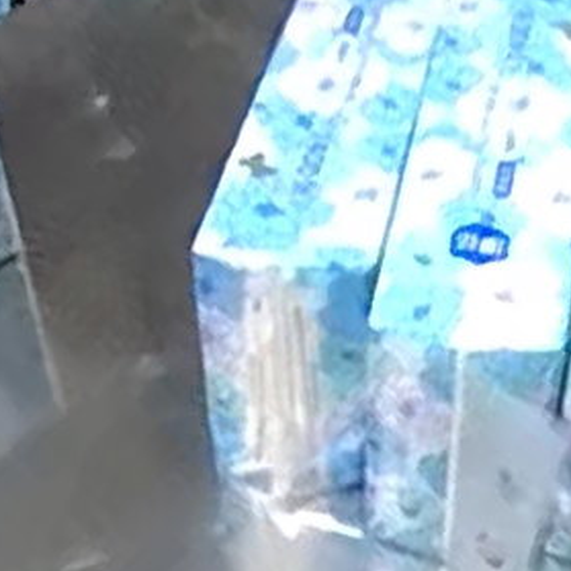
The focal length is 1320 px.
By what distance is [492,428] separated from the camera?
2.008 feet

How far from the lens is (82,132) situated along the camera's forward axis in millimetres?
1393

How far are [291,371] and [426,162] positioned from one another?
0.125 m

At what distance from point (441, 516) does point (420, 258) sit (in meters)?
0.133

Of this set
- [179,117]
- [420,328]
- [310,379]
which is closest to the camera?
[420,328]

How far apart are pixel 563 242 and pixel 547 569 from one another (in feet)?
0.553

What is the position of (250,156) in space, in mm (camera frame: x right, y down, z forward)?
(-18, -66, 694)

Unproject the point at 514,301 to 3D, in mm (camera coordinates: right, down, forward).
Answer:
(104, 8, 602)

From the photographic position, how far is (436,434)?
0.623 meters

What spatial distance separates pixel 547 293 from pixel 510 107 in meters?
0.138

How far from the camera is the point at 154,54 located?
4.647 feet

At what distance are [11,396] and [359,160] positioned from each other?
1.332ft

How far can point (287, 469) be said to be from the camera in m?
0.706

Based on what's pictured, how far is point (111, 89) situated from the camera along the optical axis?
1394mm

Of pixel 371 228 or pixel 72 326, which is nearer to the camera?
pixel 371 228

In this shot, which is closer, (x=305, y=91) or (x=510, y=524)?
(x=510, y=524)

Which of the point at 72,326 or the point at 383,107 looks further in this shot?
the point at 72,326

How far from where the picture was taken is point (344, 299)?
2.069ft

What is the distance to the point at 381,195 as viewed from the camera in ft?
2.157

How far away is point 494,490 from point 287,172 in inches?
7.51

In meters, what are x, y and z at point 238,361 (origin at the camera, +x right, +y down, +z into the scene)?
(-0.024, 0.038, 0.672)

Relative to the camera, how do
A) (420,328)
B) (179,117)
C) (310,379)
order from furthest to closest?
1. (179,117)
2. (310,379)
3. (420,328)

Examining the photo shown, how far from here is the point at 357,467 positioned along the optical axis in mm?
696
